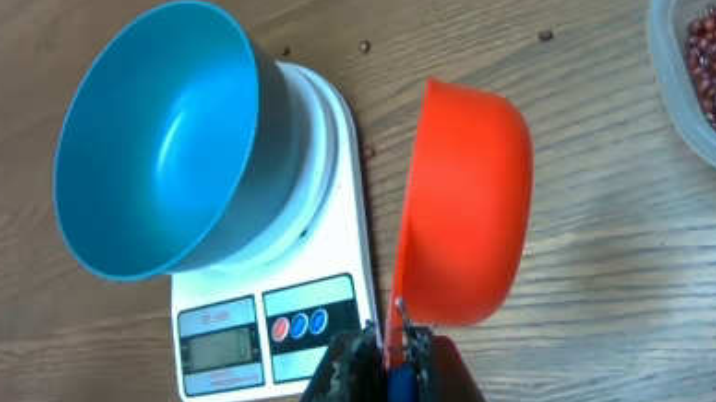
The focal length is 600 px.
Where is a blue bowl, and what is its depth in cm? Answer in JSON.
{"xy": [181, 148], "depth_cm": 41.6}
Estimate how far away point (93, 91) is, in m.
0.389
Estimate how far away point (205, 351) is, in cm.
38.8
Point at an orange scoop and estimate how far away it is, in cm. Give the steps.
Pixel: (467, 198)
Edges: (401, 223), (523, 243)
Apparent size = sqrt((523 - 401)**2 + (243 - 223)**2) = 124 px
Actual size ~ 2.7 cm
Distance = focal length * actual size / apparent size = 600 * 2.7 / 124 = 13.1 cm
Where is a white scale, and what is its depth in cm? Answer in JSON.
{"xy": [262, 307], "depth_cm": 37.4}
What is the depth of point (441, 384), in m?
0.073
